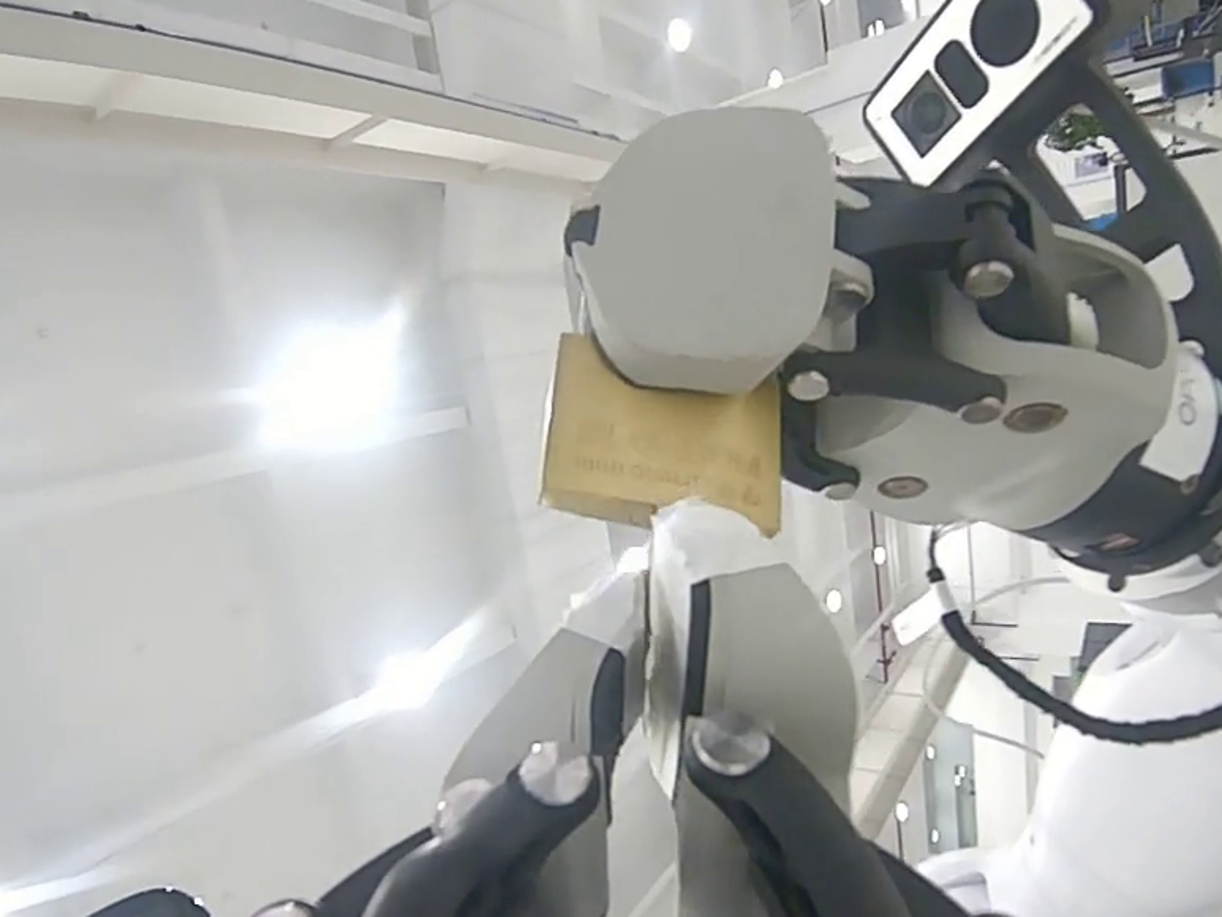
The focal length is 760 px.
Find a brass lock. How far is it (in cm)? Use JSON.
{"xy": [661, 443], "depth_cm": 14.8}
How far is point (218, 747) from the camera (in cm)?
295.1
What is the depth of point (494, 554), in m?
3.958
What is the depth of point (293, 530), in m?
3.221
